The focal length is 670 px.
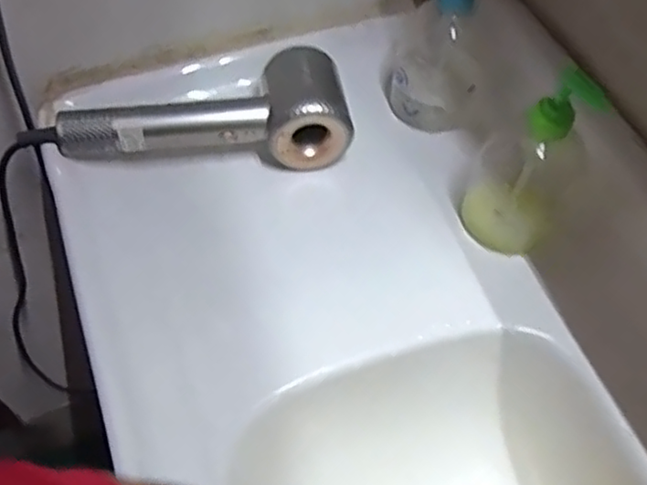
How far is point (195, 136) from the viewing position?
1.977ft

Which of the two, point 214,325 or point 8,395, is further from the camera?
point 8,395

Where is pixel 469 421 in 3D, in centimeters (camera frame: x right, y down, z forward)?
(11.8, 14.6, 53.2)

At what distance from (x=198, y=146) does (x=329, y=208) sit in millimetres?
133

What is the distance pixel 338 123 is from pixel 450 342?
21.1 cm

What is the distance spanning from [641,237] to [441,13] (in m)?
0.25

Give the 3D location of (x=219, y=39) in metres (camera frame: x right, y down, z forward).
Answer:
(-0.102, -0.196, 0.668)

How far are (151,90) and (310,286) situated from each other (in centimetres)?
24.4

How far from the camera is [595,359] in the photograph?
55.4cm

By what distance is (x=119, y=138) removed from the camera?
1.910ft

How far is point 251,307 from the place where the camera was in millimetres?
610

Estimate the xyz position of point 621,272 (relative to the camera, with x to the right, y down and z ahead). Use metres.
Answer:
(0.240, 0.026, 0.545)

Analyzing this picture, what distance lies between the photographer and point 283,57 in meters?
0.61

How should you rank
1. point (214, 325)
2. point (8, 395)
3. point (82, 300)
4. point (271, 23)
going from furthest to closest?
point (8, 395), point (271, 23), point (214, 325), point (82, 300)

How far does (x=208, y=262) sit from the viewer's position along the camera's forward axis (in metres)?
0.62

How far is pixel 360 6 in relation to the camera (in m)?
0.69

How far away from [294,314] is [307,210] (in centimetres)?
9.9

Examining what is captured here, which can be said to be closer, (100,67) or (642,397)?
(642,397)

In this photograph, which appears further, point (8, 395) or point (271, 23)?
point (8, 395)

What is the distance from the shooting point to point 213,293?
60.8cm

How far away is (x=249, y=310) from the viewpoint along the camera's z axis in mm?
609

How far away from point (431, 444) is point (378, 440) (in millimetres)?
44

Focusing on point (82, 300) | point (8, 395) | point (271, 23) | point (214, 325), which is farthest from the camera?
point (8, 395)
